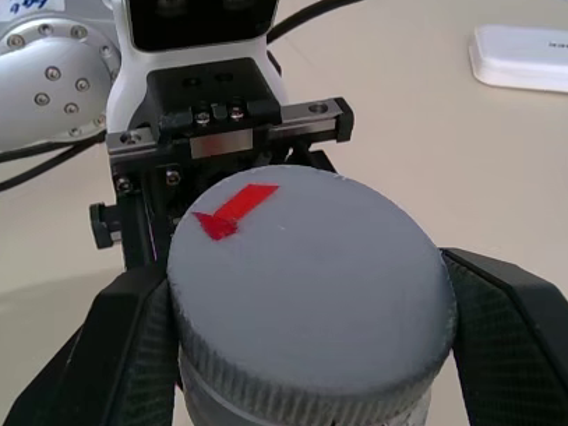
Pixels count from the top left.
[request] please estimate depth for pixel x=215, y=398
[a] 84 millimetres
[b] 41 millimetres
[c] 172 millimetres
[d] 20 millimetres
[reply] a
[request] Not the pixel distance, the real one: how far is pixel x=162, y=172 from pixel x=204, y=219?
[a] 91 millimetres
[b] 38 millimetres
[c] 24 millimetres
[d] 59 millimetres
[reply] d
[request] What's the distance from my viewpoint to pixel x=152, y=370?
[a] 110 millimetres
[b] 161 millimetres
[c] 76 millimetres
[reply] c
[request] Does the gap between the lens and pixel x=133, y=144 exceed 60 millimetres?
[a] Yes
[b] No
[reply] a
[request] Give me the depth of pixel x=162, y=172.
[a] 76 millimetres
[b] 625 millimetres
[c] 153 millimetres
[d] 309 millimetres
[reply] c
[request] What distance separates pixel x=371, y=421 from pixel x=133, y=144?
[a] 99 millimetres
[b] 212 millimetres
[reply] a
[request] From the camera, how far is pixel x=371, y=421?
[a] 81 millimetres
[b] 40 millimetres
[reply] a
